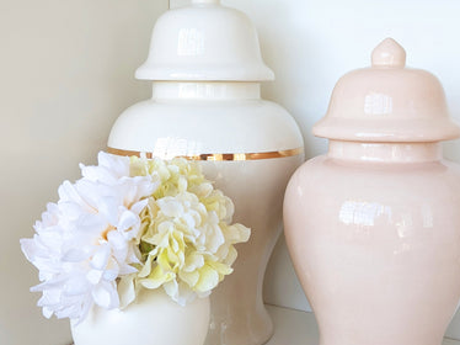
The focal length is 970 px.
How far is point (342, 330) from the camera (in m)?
1.006
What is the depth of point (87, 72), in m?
1.150
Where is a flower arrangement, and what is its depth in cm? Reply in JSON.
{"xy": [132, 235], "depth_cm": 87.2}
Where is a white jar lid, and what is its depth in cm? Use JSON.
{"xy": [204, 43], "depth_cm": 107.4}
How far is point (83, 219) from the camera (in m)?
0.858
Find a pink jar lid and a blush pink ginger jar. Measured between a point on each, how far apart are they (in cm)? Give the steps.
Pink jar lid: pixel (388, 104), depth ≈ 96.2 cm
Blush pink ginger jar: pixel (384, 238), depth ≈ 94.0 cm
Gap across the image ≈ 13.2 cm
Depth gap = 96.2 - 94.0 = 2.2 cm
Distance = √(gap across the image² + depth gap²) = √(13.2² + 2.2²) = 13.4 cm
